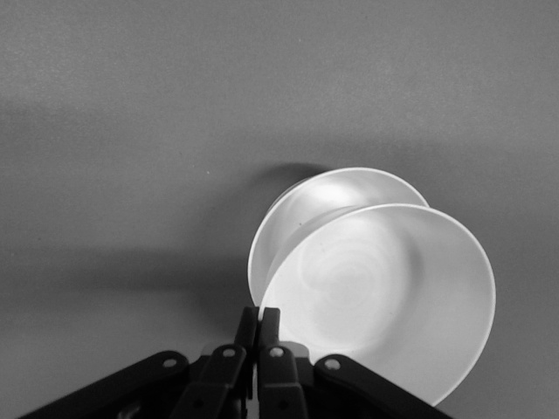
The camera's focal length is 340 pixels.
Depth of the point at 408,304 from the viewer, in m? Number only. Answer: 0.188
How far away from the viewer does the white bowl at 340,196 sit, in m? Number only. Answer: 0.208
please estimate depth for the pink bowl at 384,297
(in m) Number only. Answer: 0.191
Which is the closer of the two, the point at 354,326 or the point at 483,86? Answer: point at 354,326
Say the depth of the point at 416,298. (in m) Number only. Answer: 0.186
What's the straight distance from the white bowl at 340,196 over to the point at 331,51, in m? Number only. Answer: 0.088
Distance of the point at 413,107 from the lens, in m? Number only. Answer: 0.220
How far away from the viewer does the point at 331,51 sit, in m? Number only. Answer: 0.202
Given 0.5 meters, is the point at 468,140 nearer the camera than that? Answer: yes
